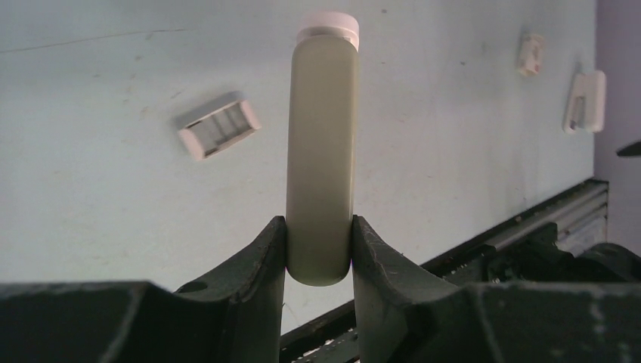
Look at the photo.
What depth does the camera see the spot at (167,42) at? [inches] 10
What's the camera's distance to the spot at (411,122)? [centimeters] 40
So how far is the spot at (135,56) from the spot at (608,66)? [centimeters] 79
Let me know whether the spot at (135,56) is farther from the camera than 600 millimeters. no
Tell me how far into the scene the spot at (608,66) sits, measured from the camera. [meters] 0.61
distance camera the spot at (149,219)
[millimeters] 272
